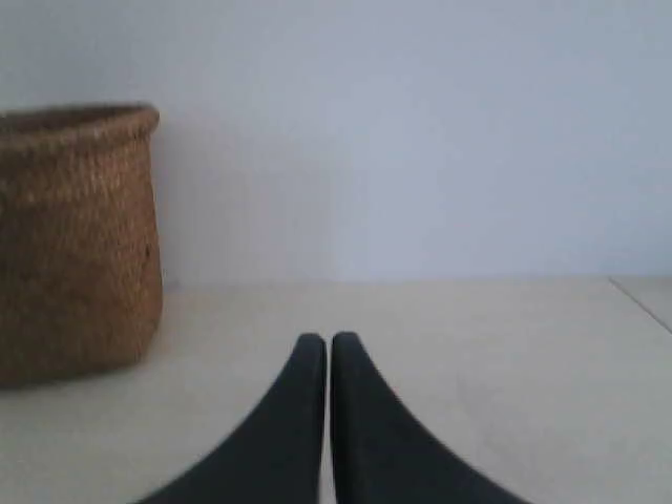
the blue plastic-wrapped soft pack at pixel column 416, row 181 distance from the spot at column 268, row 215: Not in frame
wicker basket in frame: Yep
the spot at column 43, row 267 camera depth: 451 millimetres
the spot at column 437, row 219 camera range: 671 millimetres
